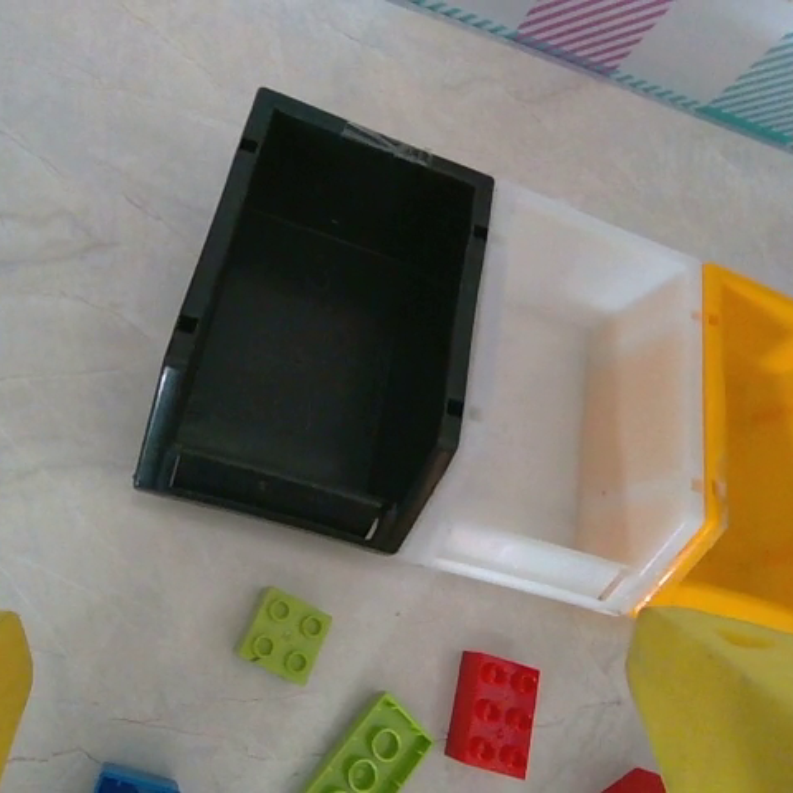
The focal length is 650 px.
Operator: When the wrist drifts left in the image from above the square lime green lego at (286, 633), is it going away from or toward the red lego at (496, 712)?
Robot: away from
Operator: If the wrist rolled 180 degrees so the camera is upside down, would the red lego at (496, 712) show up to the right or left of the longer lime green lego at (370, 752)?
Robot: left
